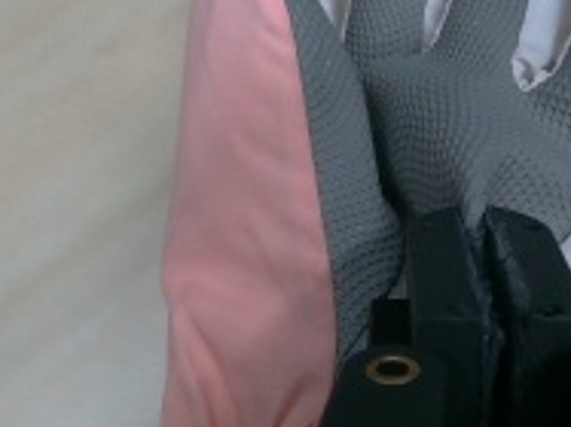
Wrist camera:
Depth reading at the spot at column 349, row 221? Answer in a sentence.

Looking through the camera, the spot at column 349, row 221 is about 12.0 cm away.

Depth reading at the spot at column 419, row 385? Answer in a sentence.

Looking through the camera, the spot at column 419, row 385 is about 6.8 cm away.

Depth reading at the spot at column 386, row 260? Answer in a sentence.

Looking through the camera, the spot at column 386, row 260 is about 11.8 cm away.

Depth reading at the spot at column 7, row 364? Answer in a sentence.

Looking through the camera, the spot at column 7, row 364 is about 17.8 cm away.

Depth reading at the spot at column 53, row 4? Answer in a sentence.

Looking through the camera, the spot at column 53, row 4 is about 22.0 cm away.

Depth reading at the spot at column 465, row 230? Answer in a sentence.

Looking through the camera, the spot at column 465, row 230 is about 10.2 cm away.

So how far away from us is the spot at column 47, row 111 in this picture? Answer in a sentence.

The spot at column 47, row 111 has a depth from the camera of 20.5 cm.

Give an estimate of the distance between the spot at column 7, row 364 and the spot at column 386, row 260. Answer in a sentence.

A string stretched from the spot at column 7, row 364 to the spot at column 386, row 260 would measure 10.8 cm.

